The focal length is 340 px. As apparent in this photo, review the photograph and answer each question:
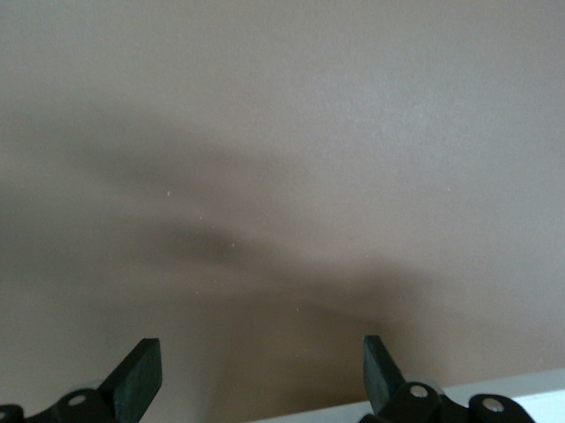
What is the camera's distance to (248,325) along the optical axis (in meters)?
0.293

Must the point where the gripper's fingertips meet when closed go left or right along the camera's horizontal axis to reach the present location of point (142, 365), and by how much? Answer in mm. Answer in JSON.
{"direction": "left", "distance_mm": 45}

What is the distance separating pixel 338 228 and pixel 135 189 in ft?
0.527

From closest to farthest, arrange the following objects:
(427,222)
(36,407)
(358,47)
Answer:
(358,47), (427,222), (36,407)

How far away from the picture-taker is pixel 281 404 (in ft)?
1.035

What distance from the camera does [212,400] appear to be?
0.313 metres

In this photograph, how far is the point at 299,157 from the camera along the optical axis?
0.258 m

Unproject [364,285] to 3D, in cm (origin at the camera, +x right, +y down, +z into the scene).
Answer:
(6.6, 5.9, 28.6)

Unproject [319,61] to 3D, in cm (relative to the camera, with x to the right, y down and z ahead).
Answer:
(2.4, -10.9, 24.1)

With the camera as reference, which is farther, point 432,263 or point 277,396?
point 277,396

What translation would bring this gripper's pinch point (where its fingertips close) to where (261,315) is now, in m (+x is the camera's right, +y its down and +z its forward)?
(-0.010, 0.023, 0.127)

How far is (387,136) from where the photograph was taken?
256mm

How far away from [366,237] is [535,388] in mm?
173

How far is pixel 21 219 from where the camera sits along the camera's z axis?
0.870 feet

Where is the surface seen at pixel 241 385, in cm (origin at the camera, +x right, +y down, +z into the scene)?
(-4.0, 15.5, 30.9)

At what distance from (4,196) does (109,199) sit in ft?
0.260

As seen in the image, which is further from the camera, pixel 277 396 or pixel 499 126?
pixel 277 396

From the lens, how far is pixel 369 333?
0.978ft

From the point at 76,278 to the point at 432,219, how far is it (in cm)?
29.4

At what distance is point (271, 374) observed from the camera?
1.006 feet

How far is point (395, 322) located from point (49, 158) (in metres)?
0.306

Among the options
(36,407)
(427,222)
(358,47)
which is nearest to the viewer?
(358,47)

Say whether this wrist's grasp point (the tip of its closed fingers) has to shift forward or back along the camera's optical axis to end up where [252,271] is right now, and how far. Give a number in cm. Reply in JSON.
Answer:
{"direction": "forward", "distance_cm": 11.7}

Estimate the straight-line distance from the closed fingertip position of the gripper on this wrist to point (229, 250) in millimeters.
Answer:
122

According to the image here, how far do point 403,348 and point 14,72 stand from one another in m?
0.372

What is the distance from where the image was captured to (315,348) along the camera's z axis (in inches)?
11.84

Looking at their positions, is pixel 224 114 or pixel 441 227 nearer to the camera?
pixel 224 114
